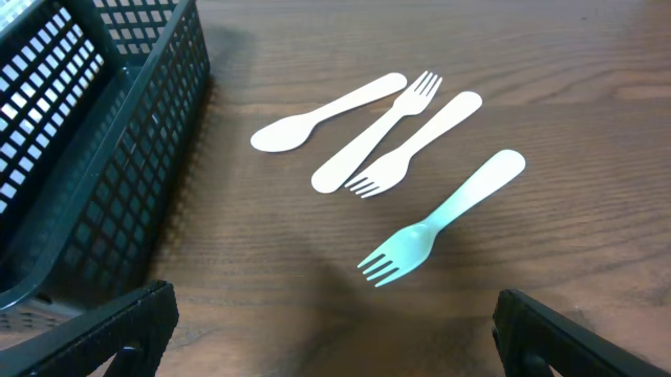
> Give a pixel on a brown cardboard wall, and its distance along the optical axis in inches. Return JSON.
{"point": null, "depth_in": null}
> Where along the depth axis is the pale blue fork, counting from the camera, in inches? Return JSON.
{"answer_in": 9.4}
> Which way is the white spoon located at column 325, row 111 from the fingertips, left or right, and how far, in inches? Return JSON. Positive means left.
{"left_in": 0.3}
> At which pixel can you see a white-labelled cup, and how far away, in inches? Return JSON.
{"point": null, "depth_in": null}
